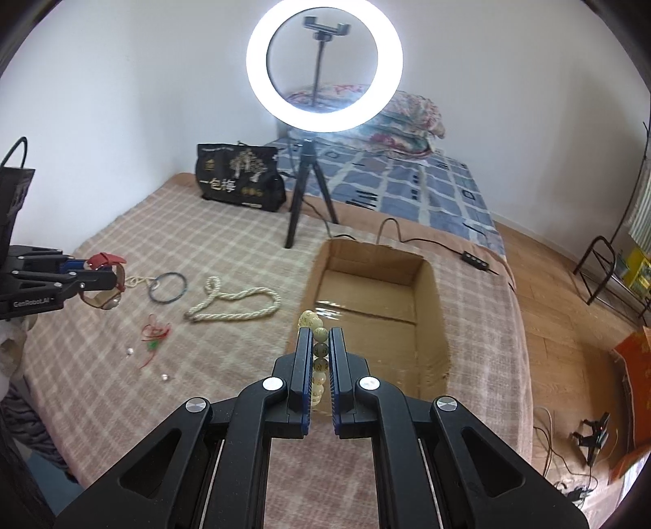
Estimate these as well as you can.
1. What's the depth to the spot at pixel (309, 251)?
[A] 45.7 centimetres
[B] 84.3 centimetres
[A]
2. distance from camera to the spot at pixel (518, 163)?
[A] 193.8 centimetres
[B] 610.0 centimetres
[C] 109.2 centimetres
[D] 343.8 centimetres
[C]
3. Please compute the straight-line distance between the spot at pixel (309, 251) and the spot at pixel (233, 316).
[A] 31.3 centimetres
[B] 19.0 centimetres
[B]
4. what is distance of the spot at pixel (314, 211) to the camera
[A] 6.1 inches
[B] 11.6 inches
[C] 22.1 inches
[C]
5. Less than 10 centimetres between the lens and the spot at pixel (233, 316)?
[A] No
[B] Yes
[A]
